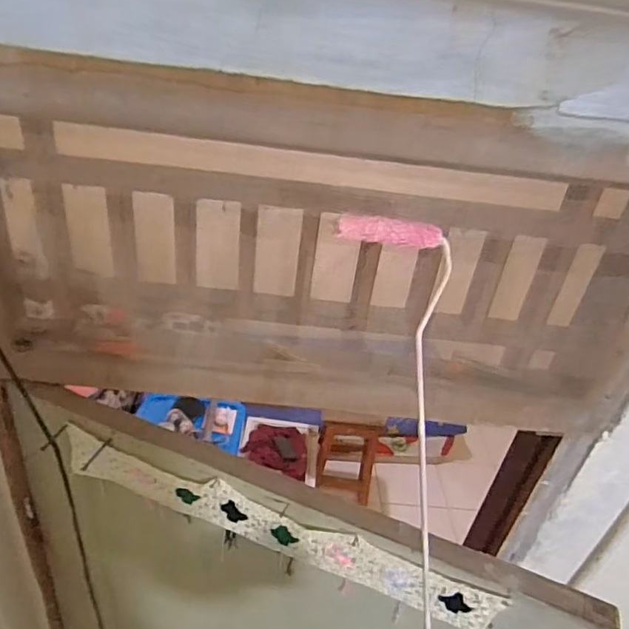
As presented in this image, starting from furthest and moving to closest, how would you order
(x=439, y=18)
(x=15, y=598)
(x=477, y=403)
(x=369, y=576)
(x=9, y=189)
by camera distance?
1. (x=15, y=598)
2. (x=477, y=403)
3. (x=9, y=189)
4. (x=369, y=576)
5. (x=439, y=18)

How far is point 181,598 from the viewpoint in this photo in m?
0.902

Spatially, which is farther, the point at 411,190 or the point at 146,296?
the point at 146,296

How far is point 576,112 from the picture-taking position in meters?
0.619

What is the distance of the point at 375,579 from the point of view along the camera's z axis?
62.8 centimetres

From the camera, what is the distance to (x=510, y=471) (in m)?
0.967

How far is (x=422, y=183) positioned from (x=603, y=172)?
0.638 ft

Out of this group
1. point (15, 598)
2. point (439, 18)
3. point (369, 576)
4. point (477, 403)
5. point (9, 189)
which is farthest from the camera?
point (15, 598)

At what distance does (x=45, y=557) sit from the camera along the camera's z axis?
0.965m

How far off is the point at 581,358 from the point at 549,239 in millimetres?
170

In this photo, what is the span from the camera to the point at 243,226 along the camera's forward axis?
2.383 ft

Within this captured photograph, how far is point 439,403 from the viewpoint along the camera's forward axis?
86.3 centimetres

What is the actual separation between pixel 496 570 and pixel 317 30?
1.906ft

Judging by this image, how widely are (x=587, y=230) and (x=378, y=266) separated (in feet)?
0.859

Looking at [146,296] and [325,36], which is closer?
[325,36]

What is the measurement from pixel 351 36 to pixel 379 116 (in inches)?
3.03

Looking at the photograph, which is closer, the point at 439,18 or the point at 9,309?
the point at 439,18

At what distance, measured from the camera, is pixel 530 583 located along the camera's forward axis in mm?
575

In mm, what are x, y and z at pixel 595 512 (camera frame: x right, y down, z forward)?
(471, 336, 912)

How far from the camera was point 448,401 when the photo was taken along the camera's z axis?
0.861 meters

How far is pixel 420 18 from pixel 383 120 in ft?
0.301

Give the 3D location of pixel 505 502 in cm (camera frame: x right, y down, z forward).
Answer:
(34.2, 34.1, 97.3)

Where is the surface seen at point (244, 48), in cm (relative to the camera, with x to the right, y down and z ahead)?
(-7.0, -25.2, 58.4)
